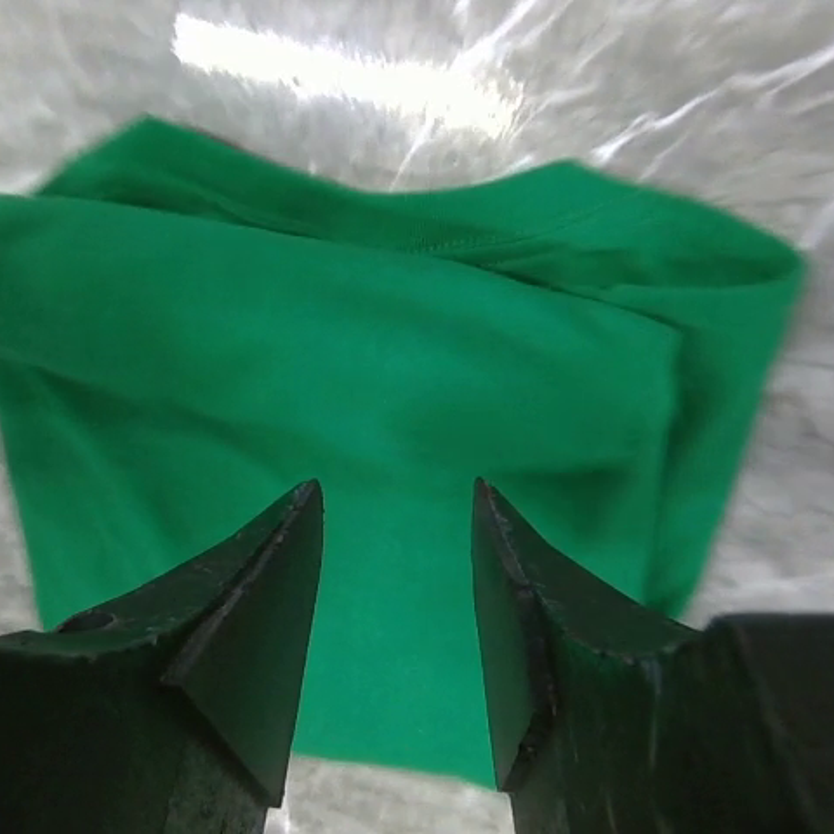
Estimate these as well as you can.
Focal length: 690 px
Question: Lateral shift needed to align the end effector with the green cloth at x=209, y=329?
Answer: I'd say 5.5 centimetres left.

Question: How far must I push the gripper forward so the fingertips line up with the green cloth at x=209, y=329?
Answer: 6.1 centimetres ahead.

